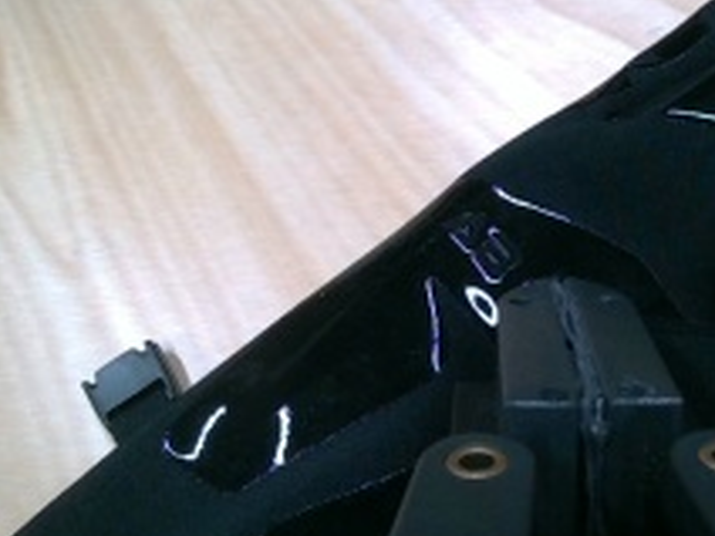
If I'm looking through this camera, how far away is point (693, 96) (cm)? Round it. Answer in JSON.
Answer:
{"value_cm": 11}
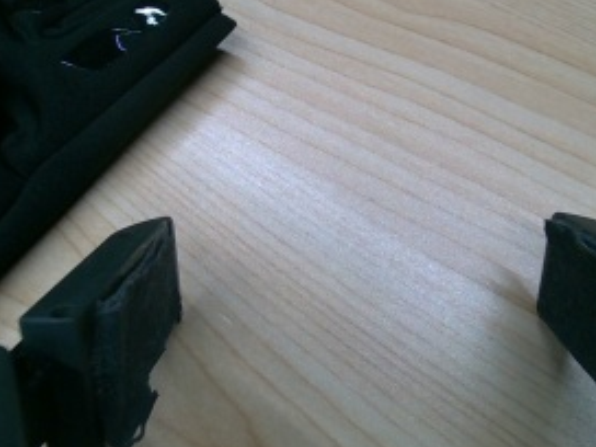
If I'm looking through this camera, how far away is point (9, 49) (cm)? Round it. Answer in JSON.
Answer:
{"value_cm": 13}
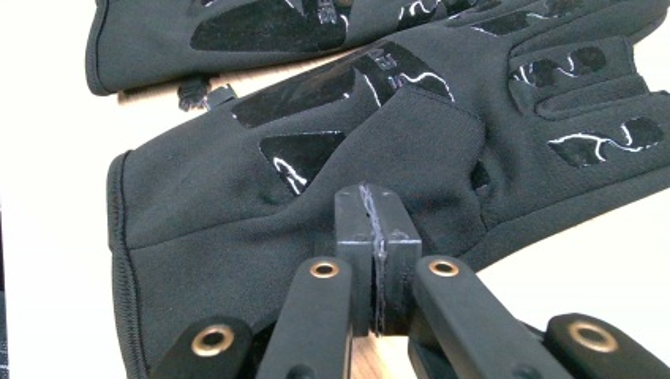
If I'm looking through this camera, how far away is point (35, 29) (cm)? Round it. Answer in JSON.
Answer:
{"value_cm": 20}
